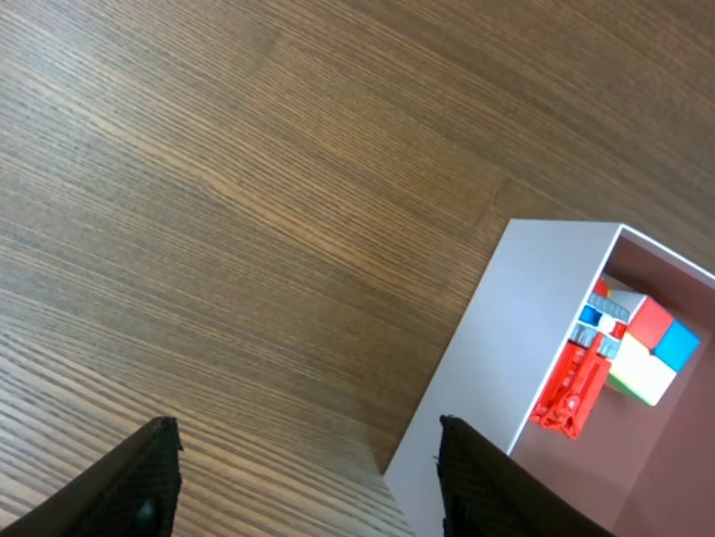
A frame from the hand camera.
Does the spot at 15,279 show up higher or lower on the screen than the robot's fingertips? In the photo, the spot at 15,279 appears higher than the robot's fingertips.
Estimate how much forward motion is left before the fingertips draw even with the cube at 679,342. I'd say 16.7 centimetres.
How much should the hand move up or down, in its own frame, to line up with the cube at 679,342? The gripper should go 9.1 centimetres down.
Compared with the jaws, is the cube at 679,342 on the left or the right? From what I can see, right.
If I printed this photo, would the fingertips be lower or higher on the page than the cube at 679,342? The fingertips are lower in the photo.
